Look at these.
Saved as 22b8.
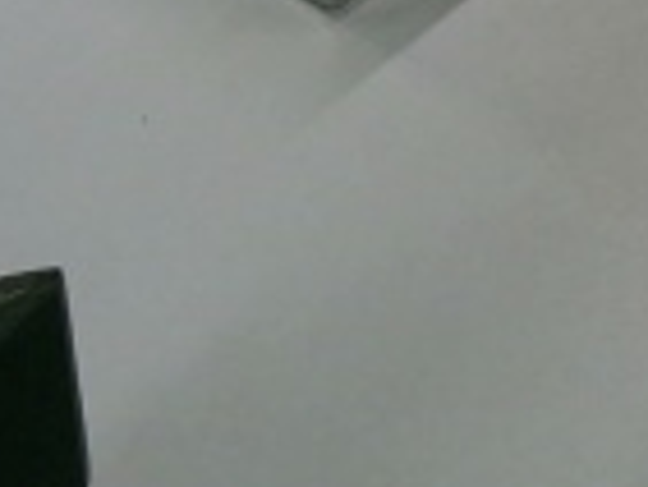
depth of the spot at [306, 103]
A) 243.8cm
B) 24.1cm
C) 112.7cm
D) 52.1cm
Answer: B
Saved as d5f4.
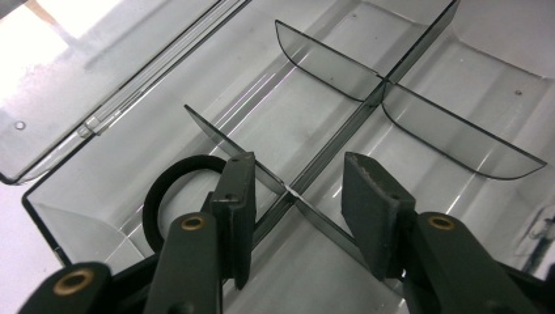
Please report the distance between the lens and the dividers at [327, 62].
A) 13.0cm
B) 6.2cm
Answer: A
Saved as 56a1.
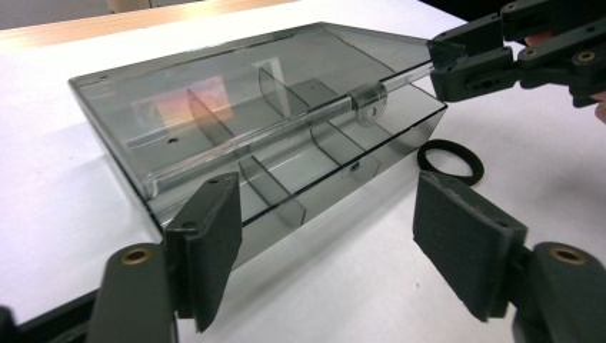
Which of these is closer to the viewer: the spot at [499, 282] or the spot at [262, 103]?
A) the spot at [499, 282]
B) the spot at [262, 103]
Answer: A
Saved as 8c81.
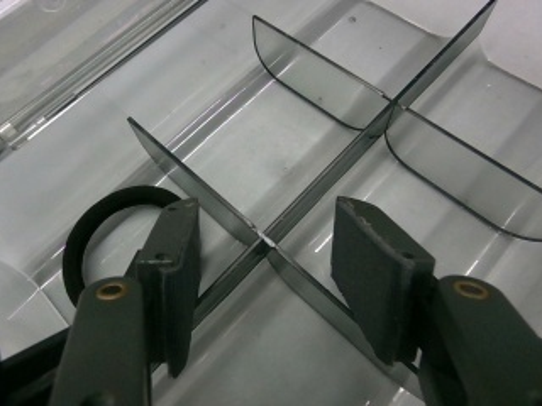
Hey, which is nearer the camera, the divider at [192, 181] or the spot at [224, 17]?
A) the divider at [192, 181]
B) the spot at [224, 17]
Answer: A
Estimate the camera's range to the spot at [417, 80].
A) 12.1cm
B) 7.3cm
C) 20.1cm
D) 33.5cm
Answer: A
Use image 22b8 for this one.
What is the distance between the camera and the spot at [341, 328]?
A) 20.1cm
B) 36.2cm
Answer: A
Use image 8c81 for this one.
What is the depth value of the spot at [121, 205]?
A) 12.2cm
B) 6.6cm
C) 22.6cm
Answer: A
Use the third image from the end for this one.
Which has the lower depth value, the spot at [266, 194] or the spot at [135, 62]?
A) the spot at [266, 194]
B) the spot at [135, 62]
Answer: A
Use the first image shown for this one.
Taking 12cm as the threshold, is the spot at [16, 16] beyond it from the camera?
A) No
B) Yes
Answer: B
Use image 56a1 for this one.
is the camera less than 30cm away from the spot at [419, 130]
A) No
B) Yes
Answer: B
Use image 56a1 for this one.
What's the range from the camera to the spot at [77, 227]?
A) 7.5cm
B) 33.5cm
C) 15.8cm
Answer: C
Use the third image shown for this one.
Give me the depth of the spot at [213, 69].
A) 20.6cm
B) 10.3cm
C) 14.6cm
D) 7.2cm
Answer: A
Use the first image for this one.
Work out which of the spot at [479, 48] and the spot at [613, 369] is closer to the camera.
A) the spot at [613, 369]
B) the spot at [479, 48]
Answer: A
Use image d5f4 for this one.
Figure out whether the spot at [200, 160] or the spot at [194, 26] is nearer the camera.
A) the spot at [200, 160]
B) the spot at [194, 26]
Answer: A
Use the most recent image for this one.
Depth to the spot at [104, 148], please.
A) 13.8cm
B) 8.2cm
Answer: A
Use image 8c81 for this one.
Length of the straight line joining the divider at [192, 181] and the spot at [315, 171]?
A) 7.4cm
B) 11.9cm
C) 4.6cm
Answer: C
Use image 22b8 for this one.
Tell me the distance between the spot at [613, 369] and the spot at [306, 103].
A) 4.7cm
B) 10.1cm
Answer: B
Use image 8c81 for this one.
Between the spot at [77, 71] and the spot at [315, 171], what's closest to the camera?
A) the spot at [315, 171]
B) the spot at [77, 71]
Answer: A
